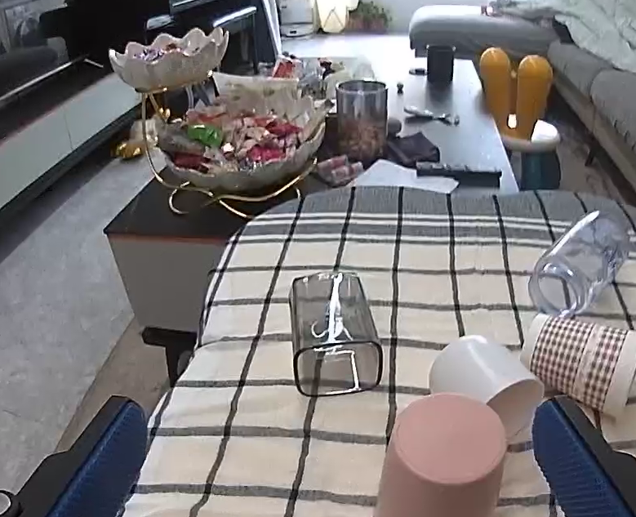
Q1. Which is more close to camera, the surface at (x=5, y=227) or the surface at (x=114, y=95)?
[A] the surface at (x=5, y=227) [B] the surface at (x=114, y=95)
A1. [A] the surface at (x=5, y=227)

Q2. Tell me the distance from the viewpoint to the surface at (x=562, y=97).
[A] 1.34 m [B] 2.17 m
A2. [B] 2.17 m

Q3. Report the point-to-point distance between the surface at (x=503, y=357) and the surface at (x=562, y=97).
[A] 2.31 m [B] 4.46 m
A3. [A] 2.31 m

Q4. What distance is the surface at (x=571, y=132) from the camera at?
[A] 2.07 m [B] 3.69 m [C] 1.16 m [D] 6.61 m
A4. [A] 2.07 m

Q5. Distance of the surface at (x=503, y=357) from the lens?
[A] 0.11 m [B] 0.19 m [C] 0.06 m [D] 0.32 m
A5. [D] 0.32 m

